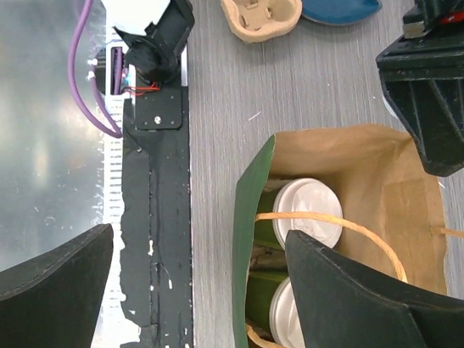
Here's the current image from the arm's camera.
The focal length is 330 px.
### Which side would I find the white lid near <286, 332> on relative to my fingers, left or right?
right

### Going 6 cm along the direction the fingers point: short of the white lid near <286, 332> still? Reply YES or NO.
NO

